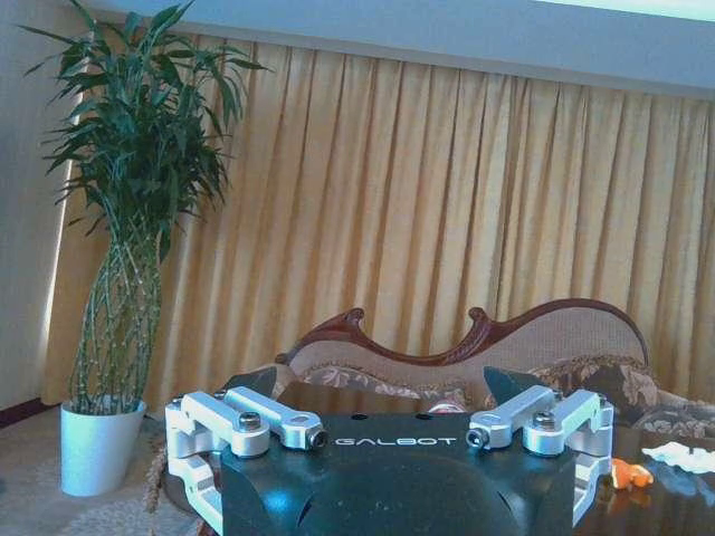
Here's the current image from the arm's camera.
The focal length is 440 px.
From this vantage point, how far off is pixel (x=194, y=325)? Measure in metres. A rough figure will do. About 2.6 meters.
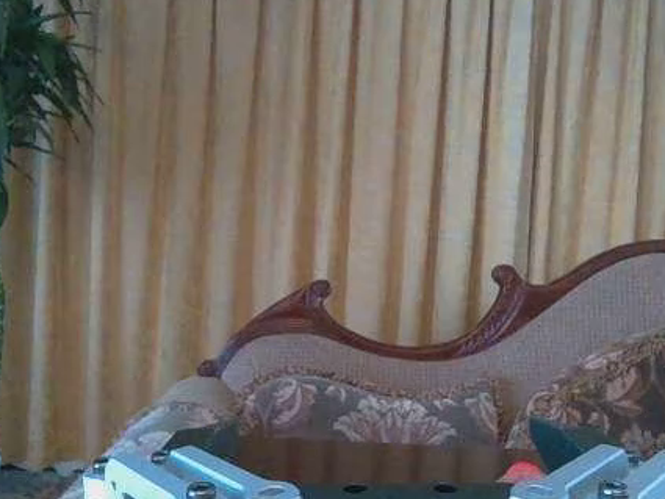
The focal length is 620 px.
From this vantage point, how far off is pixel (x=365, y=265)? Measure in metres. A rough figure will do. About 2.4 meters.
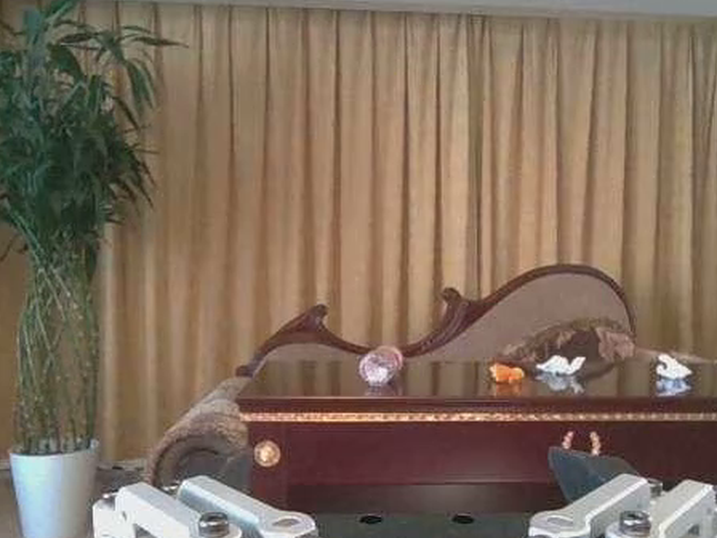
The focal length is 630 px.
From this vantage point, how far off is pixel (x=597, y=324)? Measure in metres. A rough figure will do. About 2.4 meters.
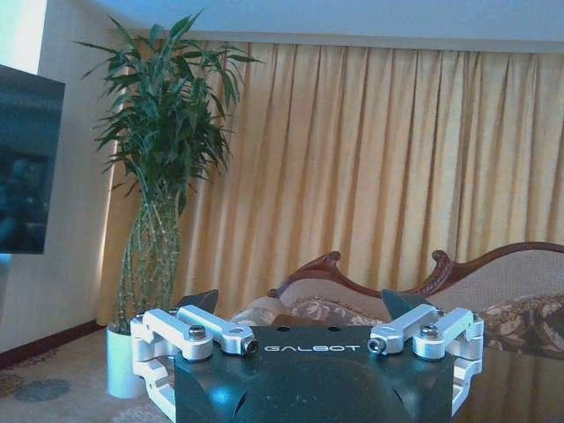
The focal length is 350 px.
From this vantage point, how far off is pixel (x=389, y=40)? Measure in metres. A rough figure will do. About 2.4 meters.
